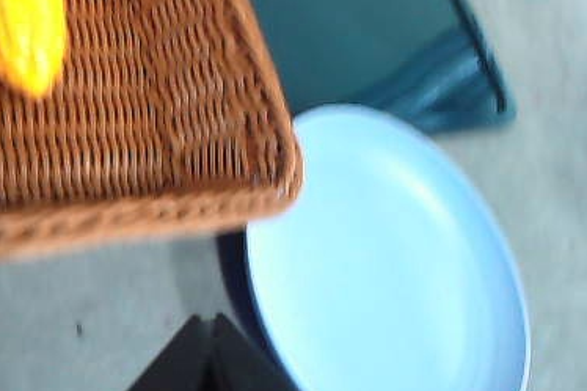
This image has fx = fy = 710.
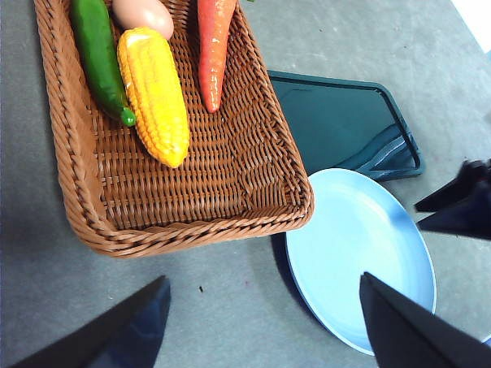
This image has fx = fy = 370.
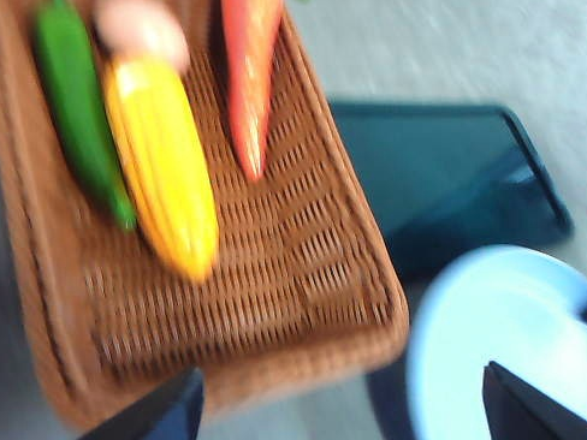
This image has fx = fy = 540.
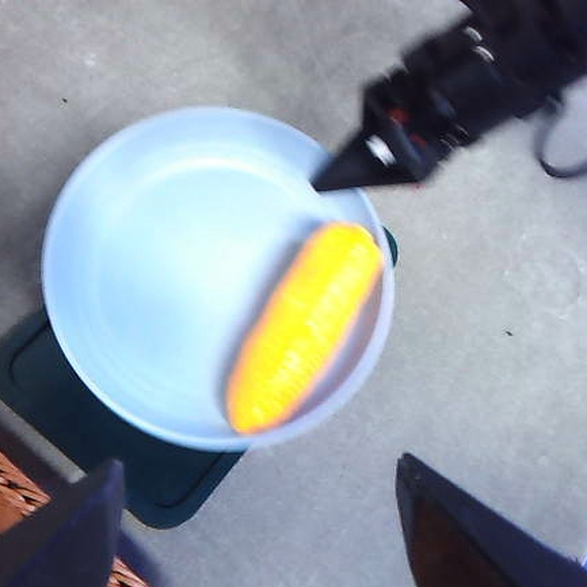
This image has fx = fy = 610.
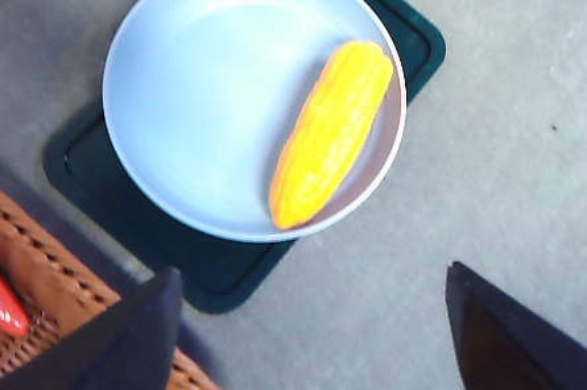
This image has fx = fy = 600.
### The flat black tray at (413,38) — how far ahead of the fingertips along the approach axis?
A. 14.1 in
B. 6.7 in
A. 14.1 in

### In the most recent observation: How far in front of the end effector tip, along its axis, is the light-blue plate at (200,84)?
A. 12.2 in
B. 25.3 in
A. 12.2 in

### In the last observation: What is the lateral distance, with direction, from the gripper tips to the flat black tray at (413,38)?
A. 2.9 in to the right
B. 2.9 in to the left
A. 2.9 in to the right

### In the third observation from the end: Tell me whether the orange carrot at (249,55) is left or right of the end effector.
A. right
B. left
B. left

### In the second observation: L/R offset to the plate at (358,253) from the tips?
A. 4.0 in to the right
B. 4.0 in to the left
A. 4.0 in to the right

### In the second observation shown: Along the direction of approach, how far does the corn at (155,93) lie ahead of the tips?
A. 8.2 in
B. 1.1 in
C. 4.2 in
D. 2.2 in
A. 8.2 in

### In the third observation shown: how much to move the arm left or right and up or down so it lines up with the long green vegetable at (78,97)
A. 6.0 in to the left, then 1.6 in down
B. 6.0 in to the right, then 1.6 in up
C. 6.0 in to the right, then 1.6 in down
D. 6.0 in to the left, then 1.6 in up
D. 6.0 in to the left, then 1.6 in up

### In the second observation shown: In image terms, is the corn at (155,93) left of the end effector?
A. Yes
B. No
A. Yes

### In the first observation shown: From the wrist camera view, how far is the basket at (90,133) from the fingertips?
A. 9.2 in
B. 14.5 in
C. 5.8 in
A. 9.2 in

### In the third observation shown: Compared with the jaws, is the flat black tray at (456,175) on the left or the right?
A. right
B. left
A. right

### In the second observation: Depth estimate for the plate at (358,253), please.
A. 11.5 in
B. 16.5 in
B. 16.5 in

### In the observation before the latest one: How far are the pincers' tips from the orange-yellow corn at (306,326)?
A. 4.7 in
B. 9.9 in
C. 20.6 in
B. 9.9 in

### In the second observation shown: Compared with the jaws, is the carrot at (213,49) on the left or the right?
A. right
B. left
B. left

